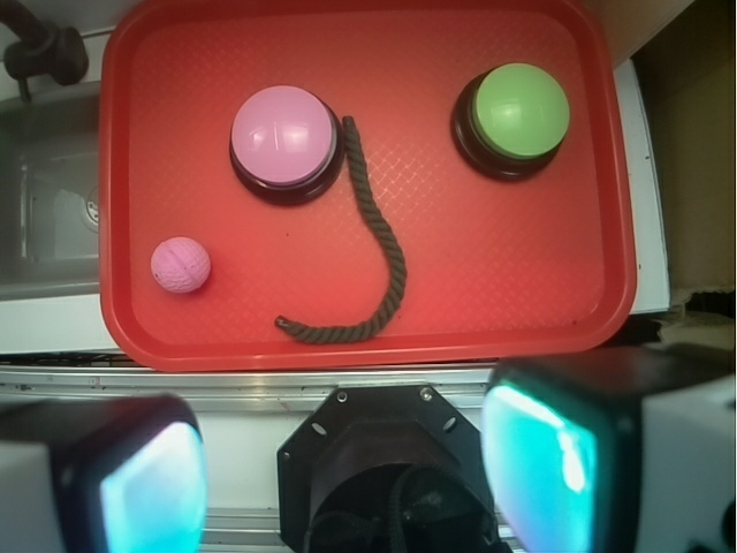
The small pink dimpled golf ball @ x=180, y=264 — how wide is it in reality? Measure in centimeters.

4.2 centimeters

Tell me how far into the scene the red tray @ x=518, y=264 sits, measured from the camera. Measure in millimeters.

301 millimeters

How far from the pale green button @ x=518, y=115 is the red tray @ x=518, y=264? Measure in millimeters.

113 millimeters

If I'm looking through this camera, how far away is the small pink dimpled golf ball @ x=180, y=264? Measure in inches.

10.6 inches

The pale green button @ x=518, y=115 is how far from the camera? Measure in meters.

0.276 meters

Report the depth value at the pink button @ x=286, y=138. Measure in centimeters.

27.1 centimeters

